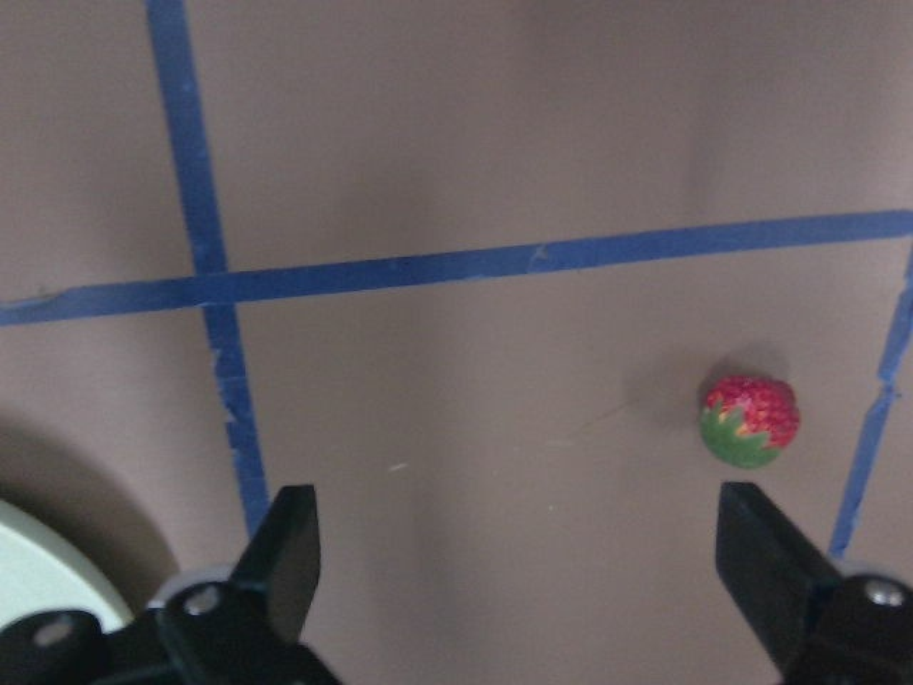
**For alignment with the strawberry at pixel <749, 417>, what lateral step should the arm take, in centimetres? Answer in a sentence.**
The off-center distance of the strawberry at pixel <749, 417> from the gripper centerline is 8.1 cm to the right.

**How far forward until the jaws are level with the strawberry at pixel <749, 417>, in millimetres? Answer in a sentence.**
The forward distance from the fingertips along the gripper's axis to the strawberry at pixel <749, 417> is 65 mm.

